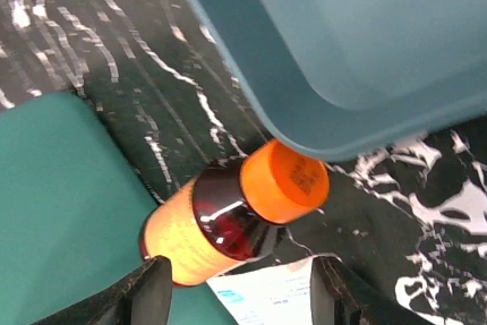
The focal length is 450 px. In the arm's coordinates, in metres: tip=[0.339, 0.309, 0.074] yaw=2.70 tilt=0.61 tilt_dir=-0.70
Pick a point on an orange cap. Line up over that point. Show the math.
Orange cap: pixel (284, 185)
Where the gripper would land: (275, 227)
Gap right in the picture ≈ 0.002 m
Gap up in the picture ≈ 0.019 m
Picture right, in the arm's axes = (cos(yaw), sin(yaw)) = (cos(2.70), sin(2.70)) = (-0.904, 0.427)
Picture up, in the arm's axes = (-sin(yaw), cos(yaw)) = (-0.427, -0.904)
Move = gap right × picture right + gap up × picture up = 0.002 × (-0.904, 0.427) + 0.019 × (-0.427, -0.904) = (-0.010, -0.016) m
Goal = tip + move = (0.339, 0.309) + (-0.010, -0.016) = (0.329, 0.293) m
Distance to move = √((-0.010)² + (-0.016)²) = 0.019 m
Lined up to begin with (within 0.02 m)? 0.019 < 0.02, so yes
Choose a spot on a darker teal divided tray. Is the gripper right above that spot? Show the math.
Darker teal divided tray: pixel (360, 45)
Where the gripper would land: (275, 227)
Gap right in the picture ≈ 0.009 m
Gap up in the picture ≈ 0.058 m
Picture right, in the arm's axes = (cos(yaw), sin(yaw)) = (cos(2.70), sin(2.70)) = (-0.904, 0.427)
Picture up, in the arm's axes = (-sin(yaw), cos(yaw)) = (-0.427, -0.904)
Move = gap right × picture right + gap up × picture up = 0.009 × (-0.904, 0.427) + 0.058 × (-0.427, -0.904) = (-0.033, -0.049) m
Goal = tip + move = (0.339, 0.309) + (-0.033, -0.049) = (0.306, 0.260) m
Distance to move = √((-0.033)² + (-0.049)²) = 0.059 m
Lined up (within 0.02 m)? 0.059 ≥ 0.02, so no
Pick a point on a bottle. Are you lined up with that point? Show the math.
Bottle: pixel (224, 221)
Where the gripper would land: (275, 227)
Gap right in the picture ≈ -0.019 m
Gap up in the picture ≈ -0.002 m
Picture right, in the arm's axes = (cos(yaw), sin(yaw)) = (cos(2.70), sin(2.70)) = (-0.904, 0.427)
Picture up, in the arm's axes = (-sin(yaw), cos(yaw)) = (-0.427, -0.904)
Move = gap right × picture right + gap up × picture up = -0.019 × (-0.904, 0.427) + (-0.002) × (-0.427, -0.904) = (0.018, -0.006) m
Goal = tip + move = (0.339, 0.309) + (0.018, -0.006) = (0.357, 0.303) m
Distance to move = √(0.018² + (-0.006)²) = 0.019 m
Lined up (within 0.02 m)? 0.019 < 0.02, so yes
